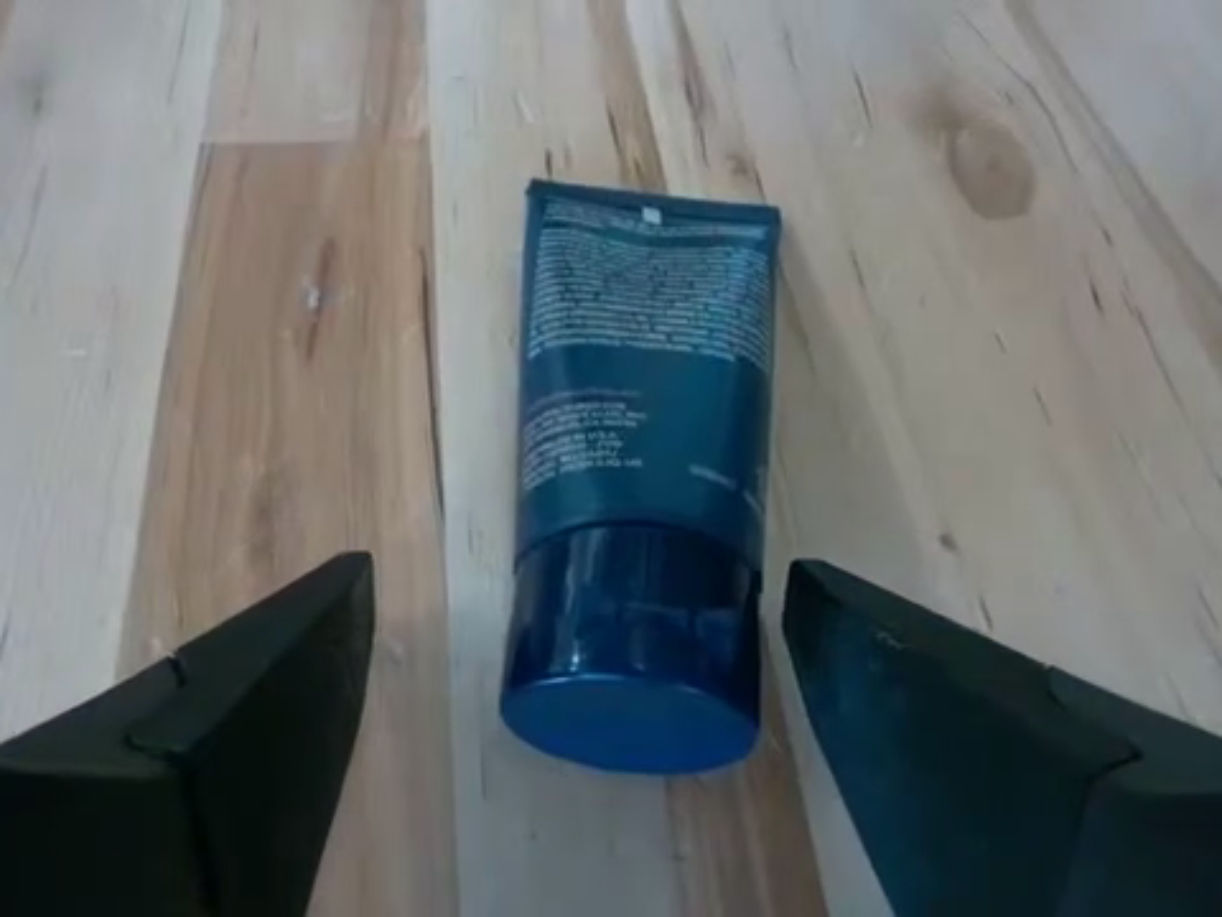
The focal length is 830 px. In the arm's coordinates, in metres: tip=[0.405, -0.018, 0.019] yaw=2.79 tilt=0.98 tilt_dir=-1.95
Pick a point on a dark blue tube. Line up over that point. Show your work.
Dark blue tube: pixel (637, 472)
Going straight down, the gripper lands at: (585, 610)
Gap right in the picture ~ 0.005 m
Gap up in the picture ~ 0.007 m
Picture right, in the arm's axes = (cos(yaw), sin(yaw)) = (cos(2.79), sin(2.79)) = (-0.939, 0.344)
Picture up, in the arm's axes = (-sin(yaw), cos(yaw)) = (-0.344, -0.939)
Move = gap right * picture right + gap up * picture up = 0.005 * (-0.939, 0.344) + 0.007 * (-0.344, -0.939) = (-0.007, -0.005) m
New position = tip + move = (0.405, -0.018) + (-0.007, -0.005) = (0.398, -0.023) m
Length of the move = sqrt((-0.007)**2 + (-0.005)**2) = 0.009 m
Lined up before moving (within 0.02 m)? 0.009 < 0.02, so yes
